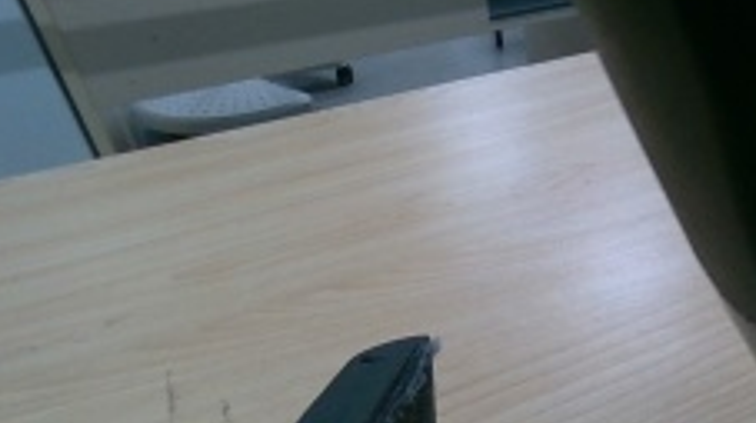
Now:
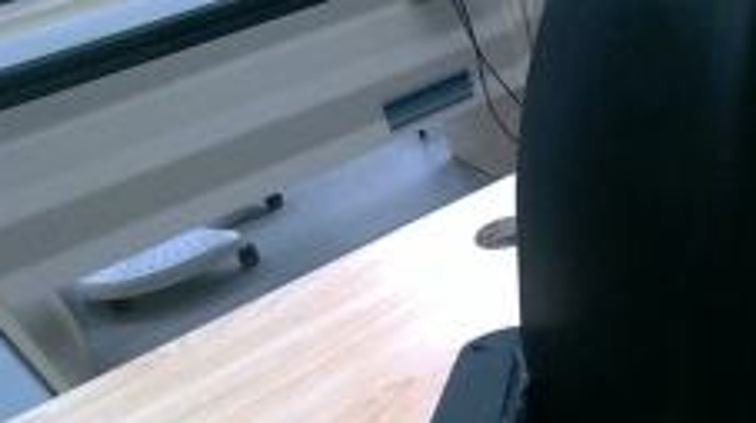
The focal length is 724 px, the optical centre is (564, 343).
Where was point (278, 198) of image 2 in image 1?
[349, 74]
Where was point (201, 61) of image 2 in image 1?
out of view
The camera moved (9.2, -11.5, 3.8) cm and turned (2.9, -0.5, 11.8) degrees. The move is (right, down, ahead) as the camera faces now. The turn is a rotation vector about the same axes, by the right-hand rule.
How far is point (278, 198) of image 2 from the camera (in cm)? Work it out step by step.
Same point in image 1: (349, 74)
Lens distortion: small
Corrected for the turn = (349, 74) rotated by (-2.9, 0.5, -11.8) degrees = (313, 163)
Shift in x = 313 − 278 = 35 px
Pixels from centre = 313 − 564 = -251 px
Depth = (focal length × move right − pixels from centre × move ahead) ÷ shift = (724 × 9.2 − (-251) × 3.8) ÷ 35 = (6660.8 − (-953.8)) ÷ 35 = 7614.6 ÷ 35 = 217.6 cm
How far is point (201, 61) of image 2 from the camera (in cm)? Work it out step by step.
Same point in image 1: out of view, so can't triangulate
Depth ≈ 127.4 cm
